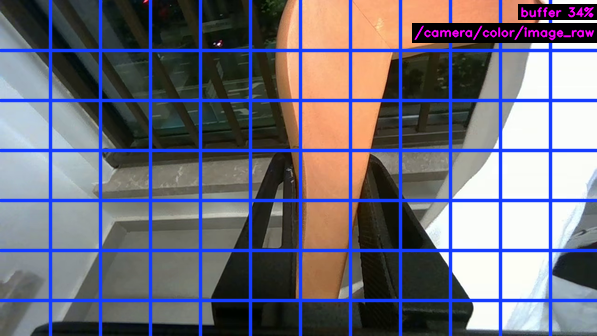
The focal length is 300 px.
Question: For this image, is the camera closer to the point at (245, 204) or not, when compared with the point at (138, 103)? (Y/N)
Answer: N

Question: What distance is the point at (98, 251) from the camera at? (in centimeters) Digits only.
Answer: 103.3

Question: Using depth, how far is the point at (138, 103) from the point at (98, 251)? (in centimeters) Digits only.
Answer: 56.0

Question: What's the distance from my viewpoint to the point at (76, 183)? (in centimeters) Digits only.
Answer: 93.6

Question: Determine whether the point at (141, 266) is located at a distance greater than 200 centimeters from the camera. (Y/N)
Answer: N

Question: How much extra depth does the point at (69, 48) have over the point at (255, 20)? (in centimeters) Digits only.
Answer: 12.6

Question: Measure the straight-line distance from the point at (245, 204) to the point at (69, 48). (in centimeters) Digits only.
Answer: 64.1

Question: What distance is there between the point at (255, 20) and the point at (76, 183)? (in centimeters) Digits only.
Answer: 75.9

